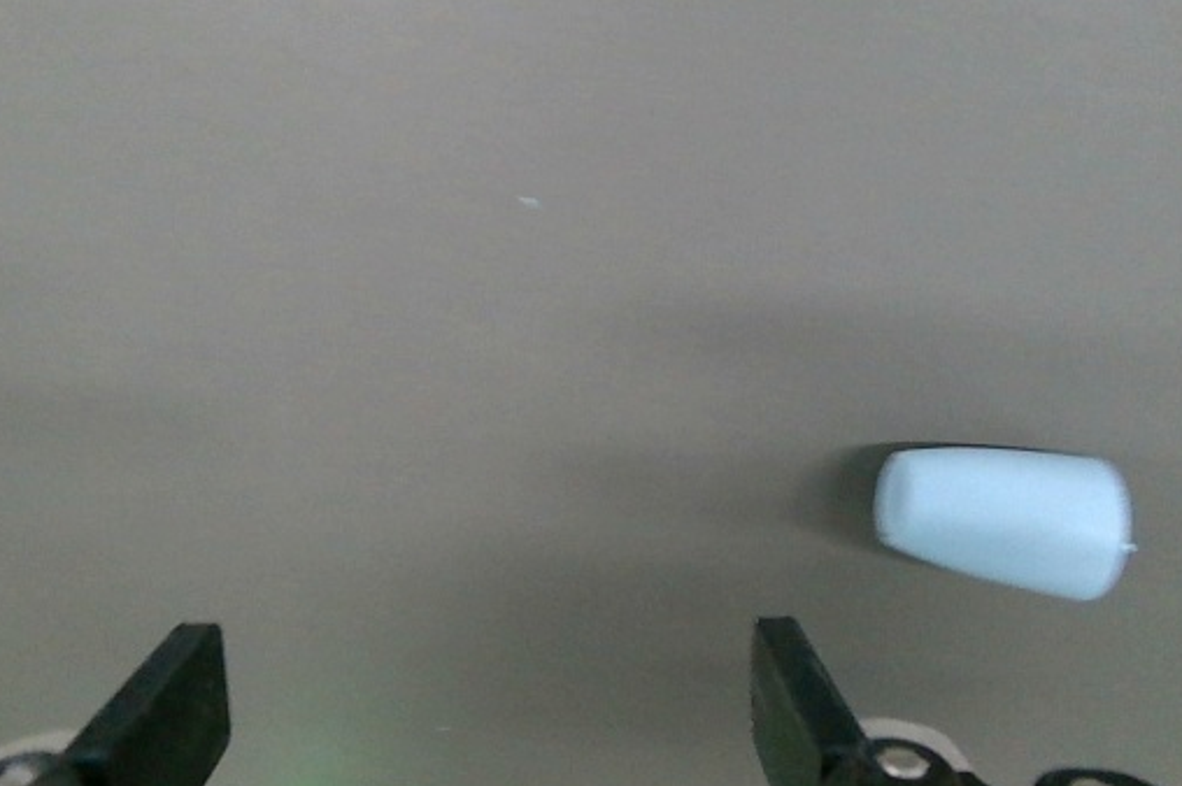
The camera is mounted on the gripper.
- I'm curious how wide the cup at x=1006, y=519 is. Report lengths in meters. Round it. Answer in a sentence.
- The width of the cup at x=1006, y=519 is 0.07 m.
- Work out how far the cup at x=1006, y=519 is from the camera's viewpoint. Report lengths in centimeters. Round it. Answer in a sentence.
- From where the picture was taken, the cup at x=1006, y=519 is about 46 cm away.
